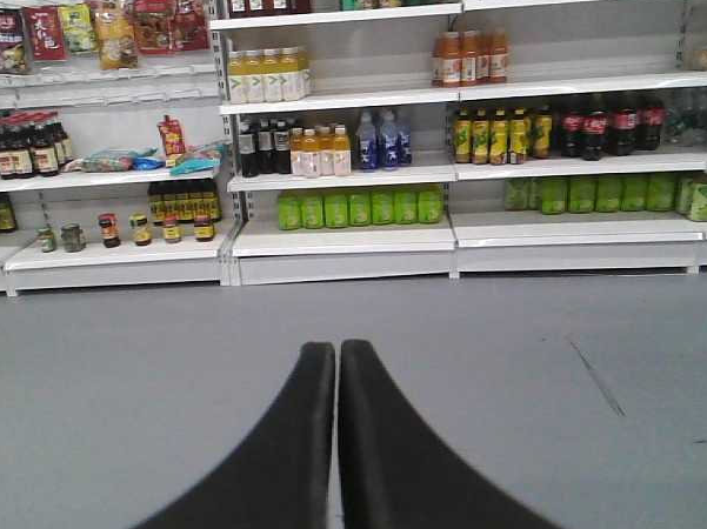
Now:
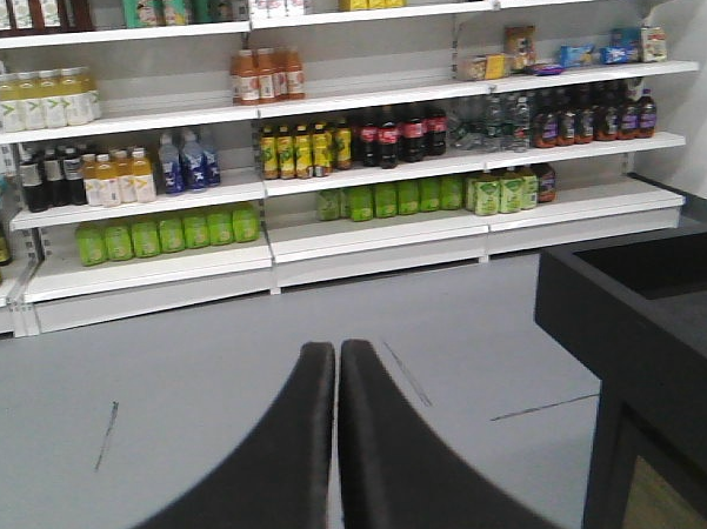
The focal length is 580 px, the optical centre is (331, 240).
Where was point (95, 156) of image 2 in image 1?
[303, 130]
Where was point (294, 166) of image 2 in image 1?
[488, 151]
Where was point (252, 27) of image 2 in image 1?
[463, 9]
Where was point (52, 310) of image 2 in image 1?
[252, 266]
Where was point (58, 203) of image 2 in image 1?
[266, 171]
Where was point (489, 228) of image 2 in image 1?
[704, 236]
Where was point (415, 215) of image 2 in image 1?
[615, 213]
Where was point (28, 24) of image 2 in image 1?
[259, 5]
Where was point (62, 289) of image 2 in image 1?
[262, 248]
